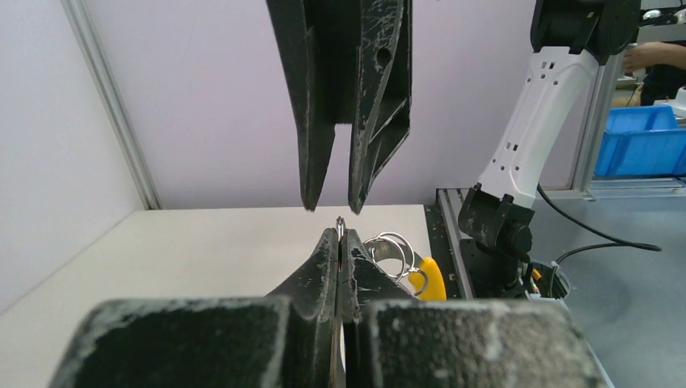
Operator: The surface at (x=535, y=72) is how far from the camera?
(A) 0.221 metres (B) 0.065 metres (C) 0.408 metres (D) 0.120 metres
Robot: C
Operator: The surface at (x=55, y=85) is how far from the camera?
(A) 0.662 metres (B) 1.238 metres (C) 2.316 metres (D) 4.332 metres
Robot: A
Operator: The surface at (x=508, y=189) is how far from the camera?
(A) 0.431 metres (B) 0.096 metres (C) 0.203 metres (D) 0.914 metres
Robot: A
Operator: The surface at (x=108, y=183) is how far from the camera?
(A) 1.182 metres (B) 0.781 metres
Robot: B
Operator: The surface at (x=117, y=239) is how far from the camera?
(A) 6.953 metres (B) 1.569 metres (C) 0.745 metres (D) 3.303 metres
Robot: C
Operator: The surface at (x=377, y=20) is how far from the camera?
(A) 0.169 metres (B) 0.248 metres
Robot: A
Operator: How far away does the surface at (x=93, y=35) sit from the point where this was shot?
(A) 0.453 metres (B) 0.284 metres (C) 0.722 metres (D) 1.151 metres
Robot: C
